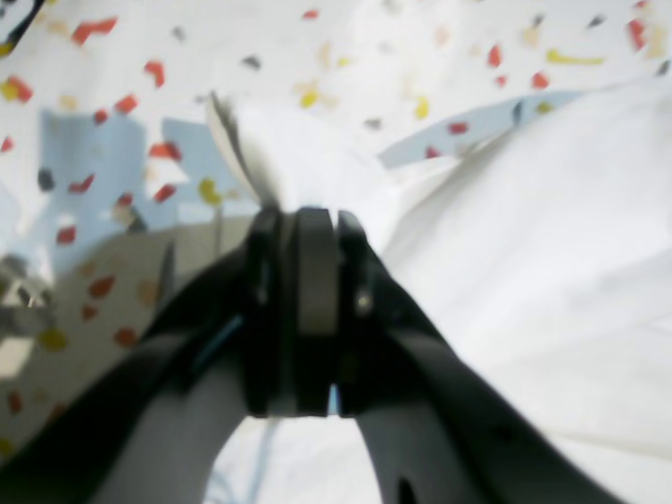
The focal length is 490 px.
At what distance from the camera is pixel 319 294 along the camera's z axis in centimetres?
9.3

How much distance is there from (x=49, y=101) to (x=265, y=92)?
95 mm

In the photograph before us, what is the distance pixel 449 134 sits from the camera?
0.235 m

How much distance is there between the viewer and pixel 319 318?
0.092 meters

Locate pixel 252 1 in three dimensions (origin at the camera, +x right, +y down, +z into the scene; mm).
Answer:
(-39, -116, 228)

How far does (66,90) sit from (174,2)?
0.207ft

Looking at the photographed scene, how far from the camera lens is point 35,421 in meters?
0.192

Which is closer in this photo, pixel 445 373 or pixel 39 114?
pixel 445 373

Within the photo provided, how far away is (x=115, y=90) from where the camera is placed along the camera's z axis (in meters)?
0.214

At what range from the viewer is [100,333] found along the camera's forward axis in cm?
20.1

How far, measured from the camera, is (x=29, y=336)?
0.196 meters

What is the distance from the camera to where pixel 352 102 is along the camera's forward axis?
0.230 metres

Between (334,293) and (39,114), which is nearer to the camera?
(334,293)

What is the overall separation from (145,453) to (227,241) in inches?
6.22

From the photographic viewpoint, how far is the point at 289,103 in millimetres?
226

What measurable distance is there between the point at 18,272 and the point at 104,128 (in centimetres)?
7.3

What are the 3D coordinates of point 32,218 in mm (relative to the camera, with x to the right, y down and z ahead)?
(-132, -14, 202)

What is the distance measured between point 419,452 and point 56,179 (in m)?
0.200

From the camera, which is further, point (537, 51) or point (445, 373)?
point (537, 51)

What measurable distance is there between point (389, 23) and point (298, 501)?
22.0 cm

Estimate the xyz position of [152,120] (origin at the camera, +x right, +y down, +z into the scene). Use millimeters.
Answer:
(-83, -59, 215)
